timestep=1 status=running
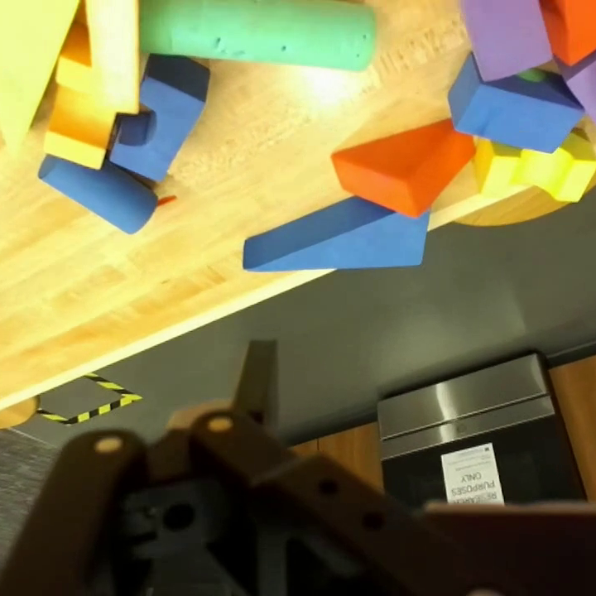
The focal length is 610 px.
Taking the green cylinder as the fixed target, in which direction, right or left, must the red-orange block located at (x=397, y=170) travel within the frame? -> Left.
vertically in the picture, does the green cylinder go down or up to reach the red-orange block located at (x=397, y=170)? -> Down.
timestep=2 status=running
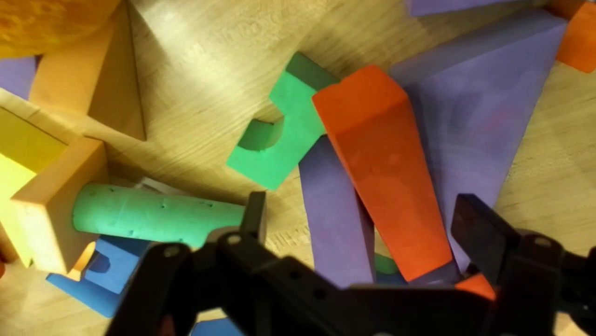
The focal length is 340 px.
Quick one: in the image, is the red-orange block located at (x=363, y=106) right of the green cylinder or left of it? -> Right.
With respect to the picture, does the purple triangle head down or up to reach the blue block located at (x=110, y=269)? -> Down.
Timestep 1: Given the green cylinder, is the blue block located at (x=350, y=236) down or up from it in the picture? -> Down.
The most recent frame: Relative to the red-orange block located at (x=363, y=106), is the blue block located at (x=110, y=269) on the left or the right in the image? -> Left.
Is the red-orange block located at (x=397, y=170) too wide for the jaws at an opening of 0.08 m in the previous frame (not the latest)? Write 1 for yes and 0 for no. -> 0
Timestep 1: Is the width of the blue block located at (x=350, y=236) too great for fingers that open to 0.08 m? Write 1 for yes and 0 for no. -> 0
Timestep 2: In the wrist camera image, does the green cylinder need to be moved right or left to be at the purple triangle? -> Right.
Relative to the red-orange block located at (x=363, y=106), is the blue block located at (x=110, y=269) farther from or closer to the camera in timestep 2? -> Farther.
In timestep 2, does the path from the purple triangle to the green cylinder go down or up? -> Down.
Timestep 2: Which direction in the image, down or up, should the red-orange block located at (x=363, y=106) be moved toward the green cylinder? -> Down.
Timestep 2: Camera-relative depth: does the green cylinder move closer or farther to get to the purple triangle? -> Closer.
